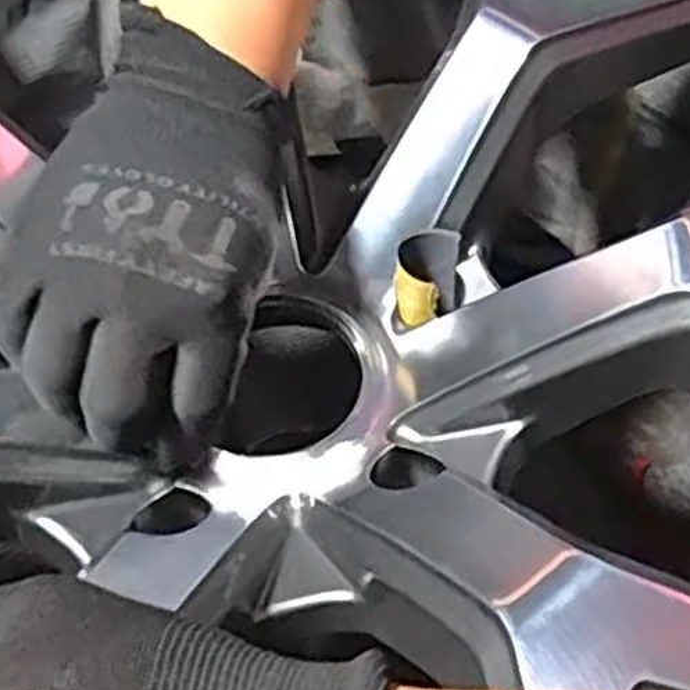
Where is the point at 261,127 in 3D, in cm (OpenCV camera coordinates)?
(-3.0, -7.8, 32.9)

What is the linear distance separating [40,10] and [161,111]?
0.240m

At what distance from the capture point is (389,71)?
1.914 ft

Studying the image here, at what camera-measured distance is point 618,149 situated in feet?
1.814

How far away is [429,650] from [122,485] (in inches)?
5.07

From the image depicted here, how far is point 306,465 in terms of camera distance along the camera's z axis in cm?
36.3

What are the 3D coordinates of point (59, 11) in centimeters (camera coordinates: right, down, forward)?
(-15.9, -18.7, 52.1)

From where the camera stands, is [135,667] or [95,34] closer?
[135,667]

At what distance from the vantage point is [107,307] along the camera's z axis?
0.299 meters

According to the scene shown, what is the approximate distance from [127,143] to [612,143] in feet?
1.101

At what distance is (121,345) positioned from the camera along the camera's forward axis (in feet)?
0.985

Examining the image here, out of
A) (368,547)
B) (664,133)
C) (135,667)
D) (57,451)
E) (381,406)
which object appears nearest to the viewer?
(135,667)

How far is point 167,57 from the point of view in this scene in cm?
32.2

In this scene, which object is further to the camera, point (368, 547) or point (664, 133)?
point (664, 133)

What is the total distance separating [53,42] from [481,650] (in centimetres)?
42.7

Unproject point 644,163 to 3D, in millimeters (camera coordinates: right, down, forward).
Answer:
(181, -110, 539)

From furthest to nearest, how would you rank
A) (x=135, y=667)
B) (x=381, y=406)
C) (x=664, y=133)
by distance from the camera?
(x=664, y=133)
(x=381, y=406)
(x=135, y=667)

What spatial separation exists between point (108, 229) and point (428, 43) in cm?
32.4

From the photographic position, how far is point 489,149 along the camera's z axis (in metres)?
0.375

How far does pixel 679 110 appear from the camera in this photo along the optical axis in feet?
1.625

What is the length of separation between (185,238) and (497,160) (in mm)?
146

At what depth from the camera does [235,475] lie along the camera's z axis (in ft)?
1.191

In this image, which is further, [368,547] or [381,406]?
[381,406]
